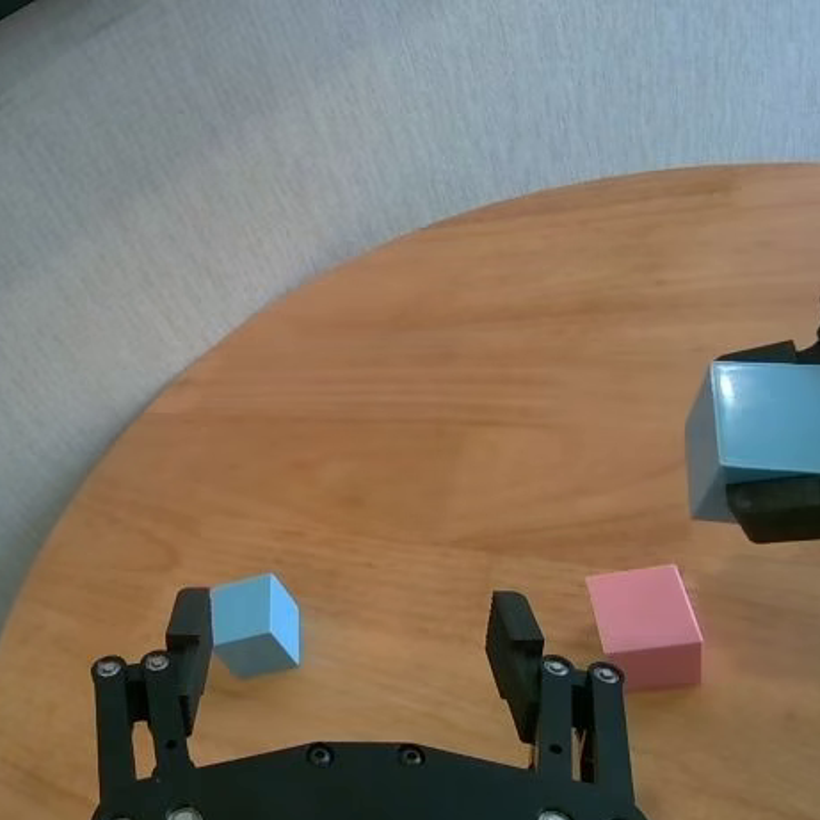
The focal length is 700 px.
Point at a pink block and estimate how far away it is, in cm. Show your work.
Location: (641, 605)
Opposite edges: (634, 570), (662, 687)
Size in the image = sqrt((662 - 634)^2 + (687 - 570)^2) = 120 px
Actual size: about 4.1 cm
Depth = focal length * actual size / size in the image = 700 * 4.1 / 120 = 23.9 cm
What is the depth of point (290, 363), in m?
0.466
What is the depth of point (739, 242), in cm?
38.0
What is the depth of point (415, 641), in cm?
29.1
